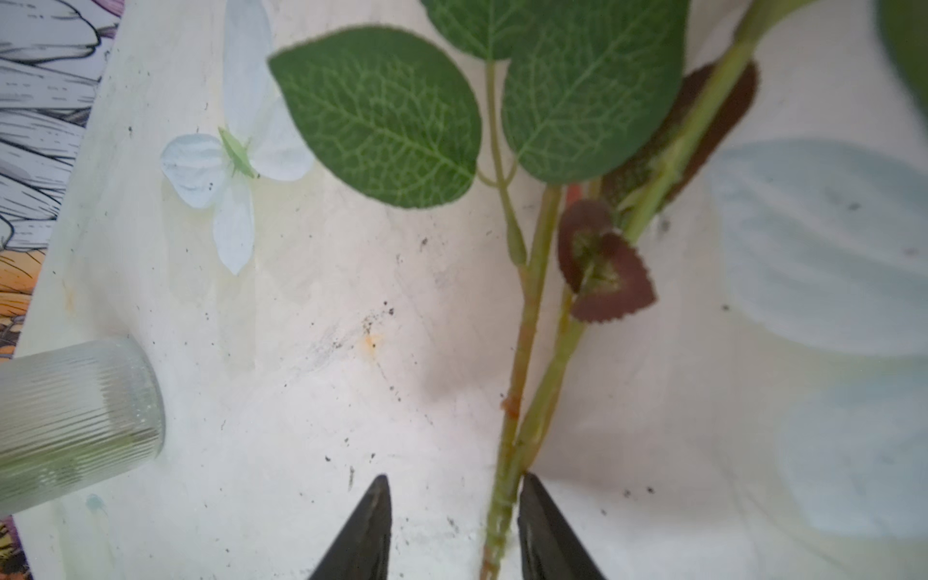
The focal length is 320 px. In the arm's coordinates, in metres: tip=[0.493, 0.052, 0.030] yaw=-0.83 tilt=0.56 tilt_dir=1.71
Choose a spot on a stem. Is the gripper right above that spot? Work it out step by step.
Stem: pixel (514, 234)
Where the gripper would land: (483, 451)
Gap right in the image ≈ 0.008 m
Gap up in the image ≈ 0.068 m
Image right, in the arm's axes = (cos(yaw), sin(yaw)) = (cos(-0.83), sin(-0.83)) = (0.675, -0.738)
Image up, in the arm's axes = (-sin(yaw), cos(yaw)) = (0.738, 0.675)
Move = gap right * image right + gap up * image up = 0.008 * (0.675, -0.738) + 0.068 * (0.738, 0.675) = (0.056, 0.040) m
Target = tip + move = (0.493, 0.052) + (0.056, 0.040) = (0.549, 0.092) m
Distance to move = sqrt(0.056^2 + 0.040^2) = 0.069 m
Lined up (within 0.02 m)? 0.069 >= 0.02, so no
